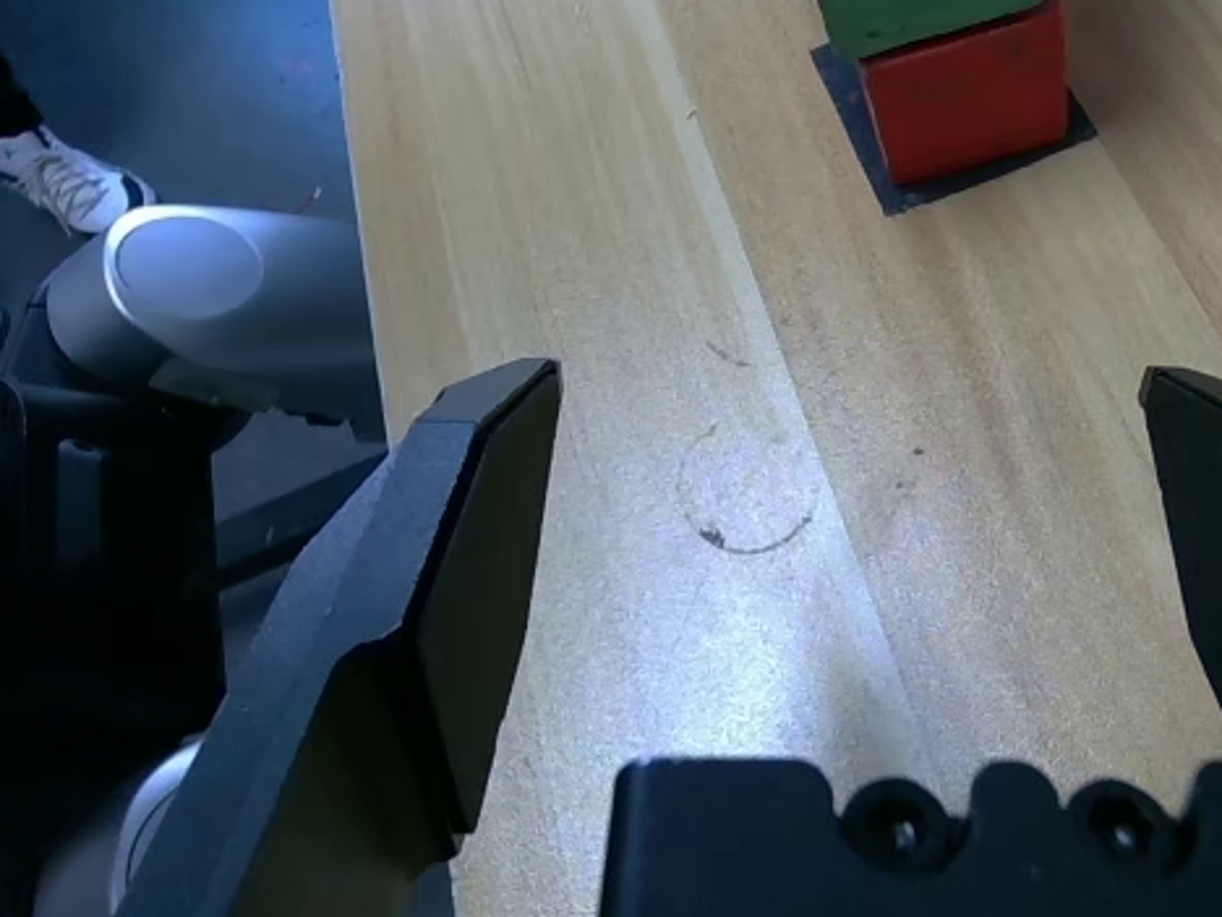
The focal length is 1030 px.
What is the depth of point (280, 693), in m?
0.075
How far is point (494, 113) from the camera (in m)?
0.266
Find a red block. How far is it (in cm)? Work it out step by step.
Position in the image: (964, 100)
Edges: (876, 124), (1064, 61)
Size in the image = sqrt((1064 - 876)**2 + (124 - 61)**2) = 198 px
Actual size ~ 3.8 cm
Depth = focal length * actual size / size in the image = 1030 * 3.8 / 198 = 19.8 cm
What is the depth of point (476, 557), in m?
0.097
